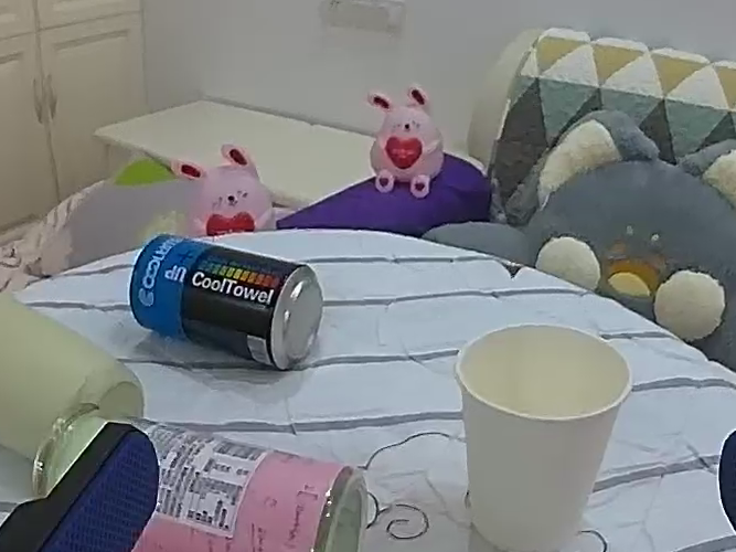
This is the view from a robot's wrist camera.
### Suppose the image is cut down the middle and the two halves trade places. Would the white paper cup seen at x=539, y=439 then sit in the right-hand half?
no

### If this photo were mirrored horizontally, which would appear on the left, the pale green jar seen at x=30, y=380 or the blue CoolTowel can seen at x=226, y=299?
the blue CoolTowel can

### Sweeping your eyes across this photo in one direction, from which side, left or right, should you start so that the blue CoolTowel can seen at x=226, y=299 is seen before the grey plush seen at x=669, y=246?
left

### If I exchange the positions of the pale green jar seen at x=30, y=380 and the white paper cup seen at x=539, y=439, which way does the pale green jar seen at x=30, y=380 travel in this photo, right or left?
right

